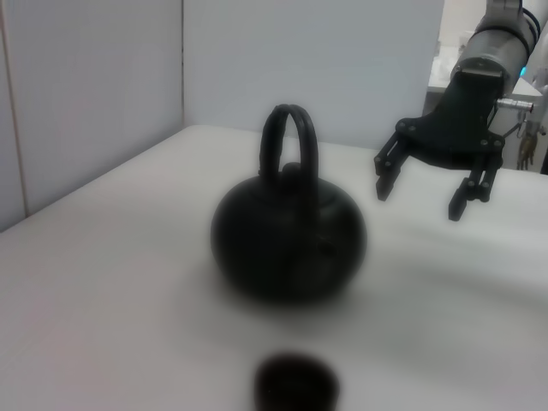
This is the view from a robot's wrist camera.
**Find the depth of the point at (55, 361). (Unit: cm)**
36.0 cm

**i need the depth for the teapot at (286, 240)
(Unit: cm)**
39.7 cm

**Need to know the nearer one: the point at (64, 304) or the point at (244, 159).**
the point at (64, 304)

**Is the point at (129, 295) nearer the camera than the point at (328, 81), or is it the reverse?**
the point at (129, 295)

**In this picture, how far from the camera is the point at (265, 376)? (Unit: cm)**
32.9 cm

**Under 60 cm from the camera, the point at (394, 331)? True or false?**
true

